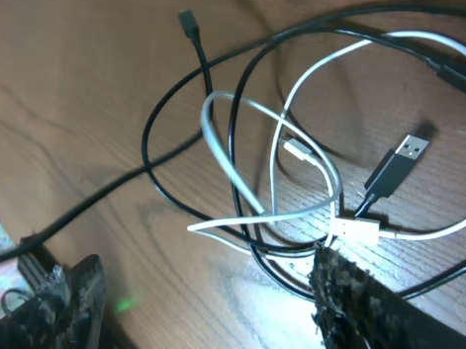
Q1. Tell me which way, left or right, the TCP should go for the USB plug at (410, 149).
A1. Right

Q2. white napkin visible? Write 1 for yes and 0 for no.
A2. 0

